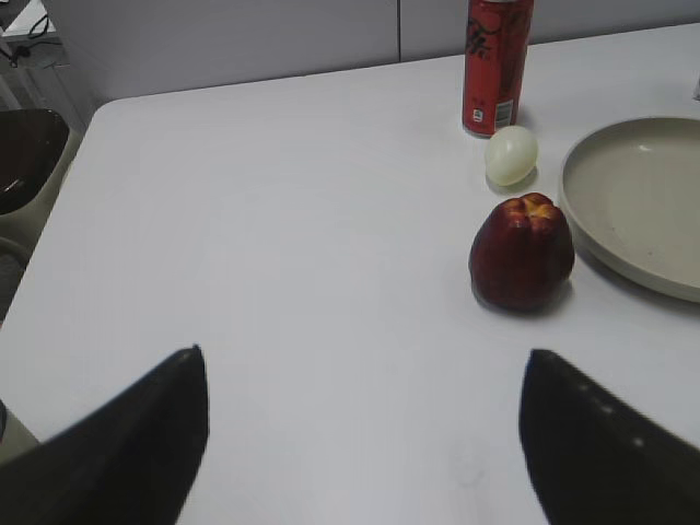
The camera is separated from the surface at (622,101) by 60 cm.
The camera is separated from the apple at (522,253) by 37 cm.
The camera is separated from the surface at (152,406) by 9 cm.
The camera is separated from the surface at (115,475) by 8 cm.
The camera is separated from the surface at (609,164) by 51 cm.
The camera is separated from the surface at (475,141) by 57 cm.
